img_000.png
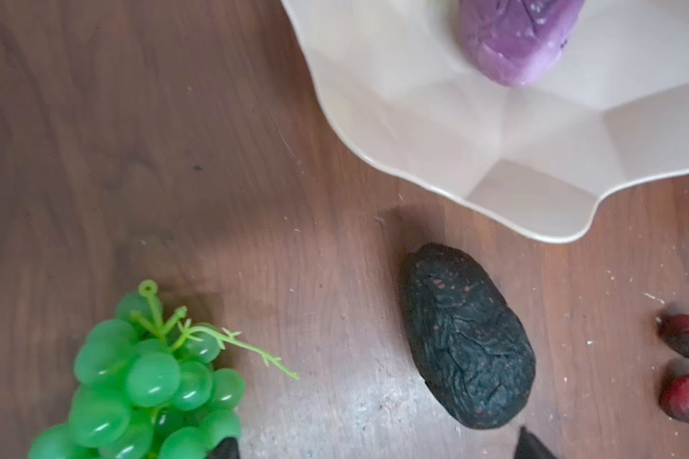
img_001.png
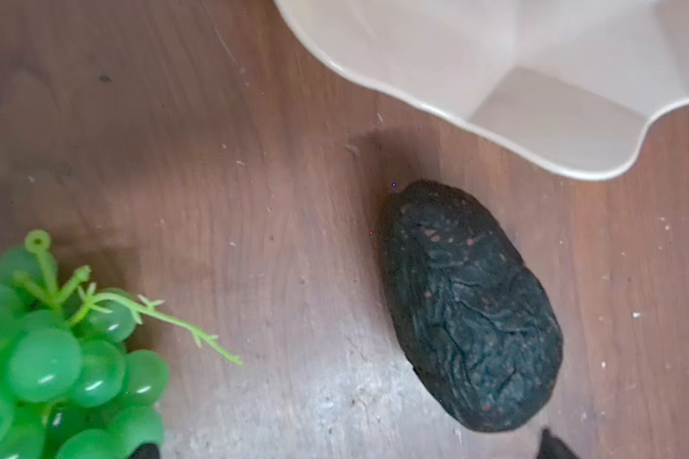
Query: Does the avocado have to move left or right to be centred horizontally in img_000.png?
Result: Left
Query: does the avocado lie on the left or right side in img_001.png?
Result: Right
